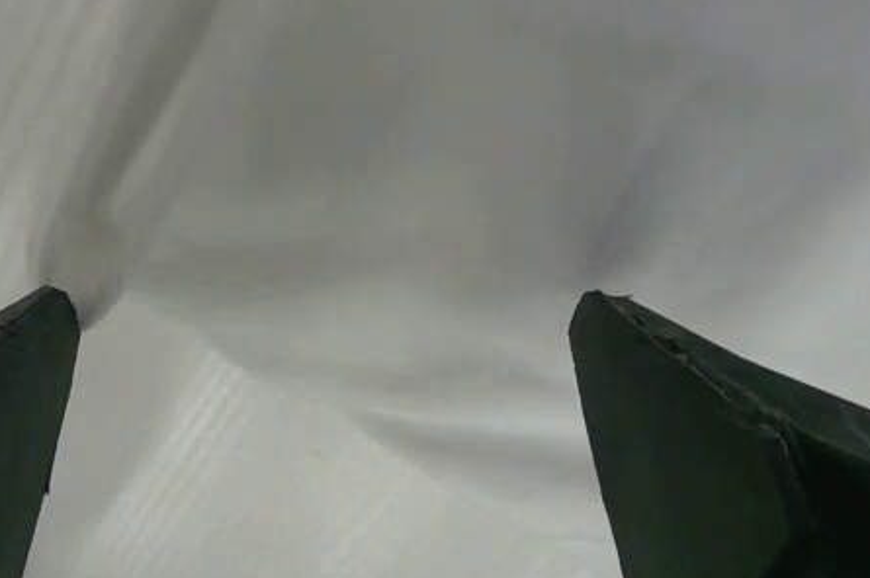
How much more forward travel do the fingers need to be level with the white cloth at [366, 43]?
3.0 cm
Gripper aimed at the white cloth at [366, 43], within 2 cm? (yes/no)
no
